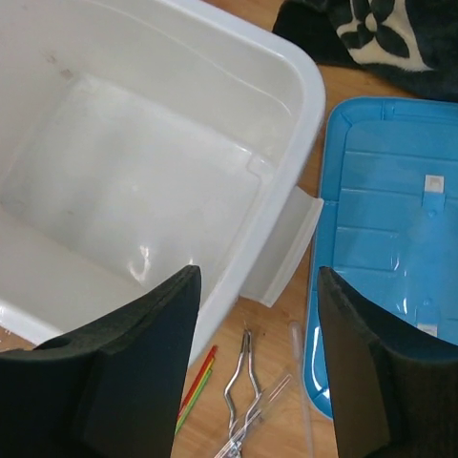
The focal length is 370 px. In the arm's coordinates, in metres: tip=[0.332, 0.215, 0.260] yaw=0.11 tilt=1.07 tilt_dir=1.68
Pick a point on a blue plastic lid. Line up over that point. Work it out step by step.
Blue plastic lid: at (434, 226)
Going straight down, the gripper lands at: (264, 286)
Gap right in the image ≈ 0.174 m
Gap up in the image ≈ 0.067 m
Image right, in the arm's axes = (cos(yaw), sin(yaw)) = (cos(0.11), sin(0.11)) = (0.994, 0.110)
Image up, in the arm's axes = (-sin(yaw), cos(yaw)) = (-0.110, 0.994)
Move = gap right * image right + gap up * image up = 0.174 * (0.994, 0.110) + 0.067 * (-0.110, 0.994) = (0.166, 0.086) m
Target = tip + move = (0.332, 0.215) + (0.166, 0.086) = (0.498, 0.301) m
Distance to move = sqrt(0.166^2 + 0.086^2) = 0.187 m
Already lined up (within 0.02 m)? 0.187 >= 0.02, so no
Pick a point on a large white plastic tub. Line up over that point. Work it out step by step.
Large white plastic tub: at (144, 129)
Going straight down, the gripper lands at: (264, 286)
Gap right in the image ≈ -0.139 m
Gap up in the image ≈ 0.180 m
Image right, in the arm's axes = (cos(yaw), sin(yaw)) = (cos(0.11), sin(0.11)) = (0.994, 0.110)
Image up, in the arm's axes = (-sin(yaw), cos(yaw)) = (-0.110, 0.994)
Move = gap right * image right + gap up * image up = -0.139 * (0.994, 0.110) + 0.180 * (-0.110, 0.994) = (-0.158, 0.164) m
Target = tip + move = (0.332, 0.215) + (-0.158, 0.164) = (0.174, 0.379) m
Distance to move = sqrt((-0.158)^2 + 0.164^2) = 0.228 m
Already lined up (within 0.02 m)? 0.228 >= 0.02, so no
